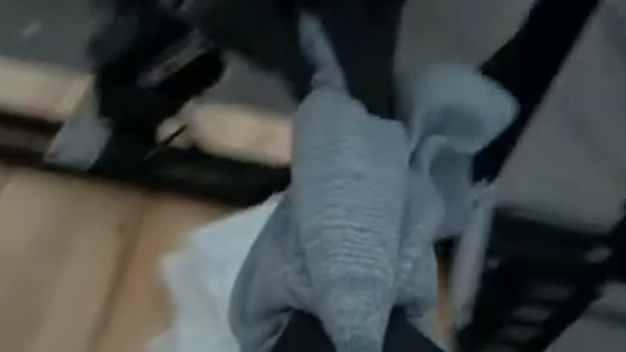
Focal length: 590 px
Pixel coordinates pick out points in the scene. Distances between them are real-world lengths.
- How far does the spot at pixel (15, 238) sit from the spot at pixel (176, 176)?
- ~6.9in
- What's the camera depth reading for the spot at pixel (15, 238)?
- ~23.1in
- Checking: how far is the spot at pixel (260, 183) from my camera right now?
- ~27.0in
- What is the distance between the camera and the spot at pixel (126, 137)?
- ~25.1in
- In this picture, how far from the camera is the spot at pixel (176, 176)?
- ~25.9in
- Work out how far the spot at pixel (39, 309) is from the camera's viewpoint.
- ~20.9in
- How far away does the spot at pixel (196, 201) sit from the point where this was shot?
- ~26.7in
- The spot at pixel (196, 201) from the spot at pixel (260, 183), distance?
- ~3.0in
